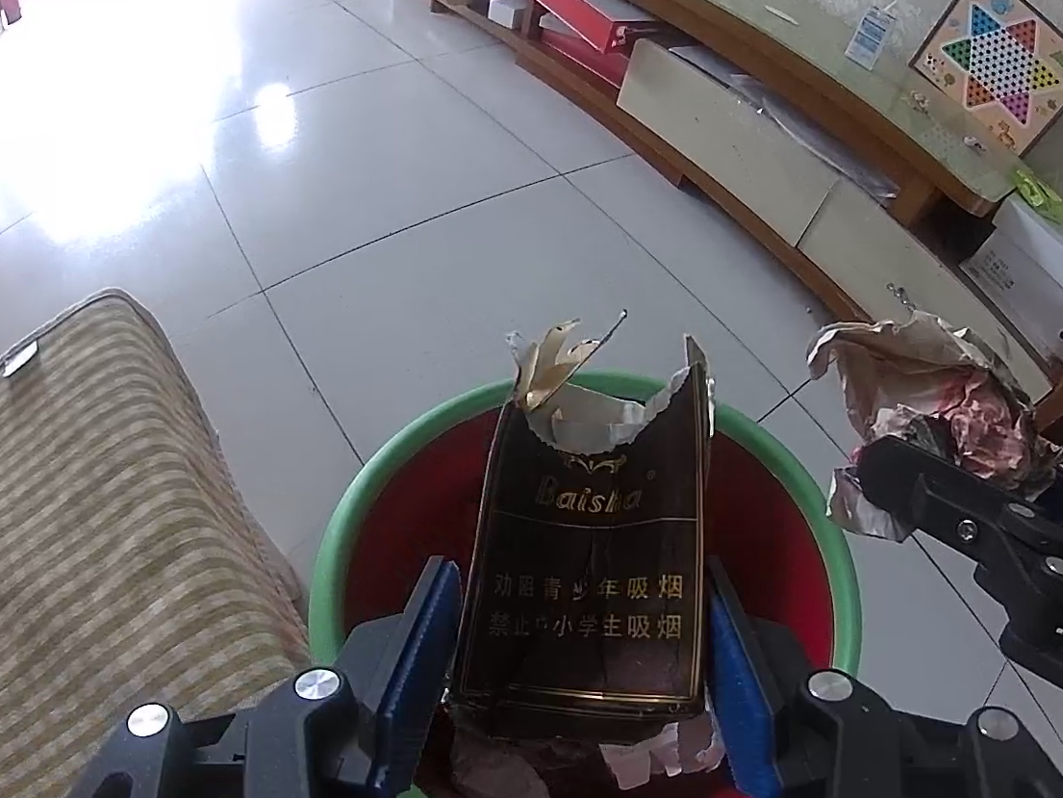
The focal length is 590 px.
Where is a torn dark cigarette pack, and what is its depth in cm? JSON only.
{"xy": [590, 551], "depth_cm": 10.6}
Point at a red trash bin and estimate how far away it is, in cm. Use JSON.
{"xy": [797, 551], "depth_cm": 28.6}
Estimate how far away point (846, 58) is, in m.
0.78
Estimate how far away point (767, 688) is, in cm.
7.7
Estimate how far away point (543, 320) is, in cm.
86.4
